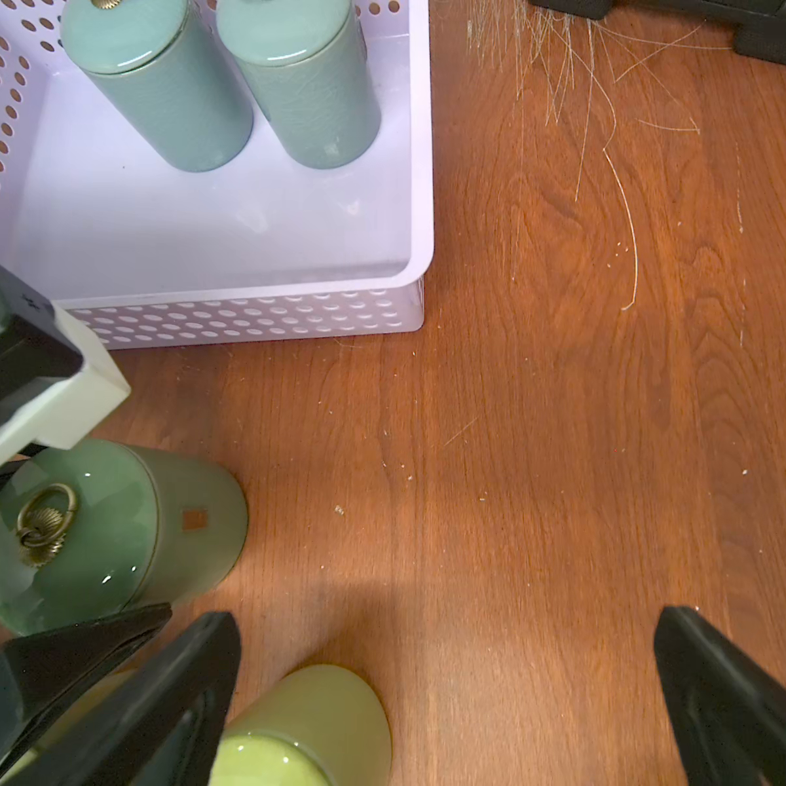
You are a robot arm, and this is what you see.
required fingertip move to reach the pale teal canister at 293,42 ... left: 0.090 m, then up: 0.138 m, then forward: 0.232 m
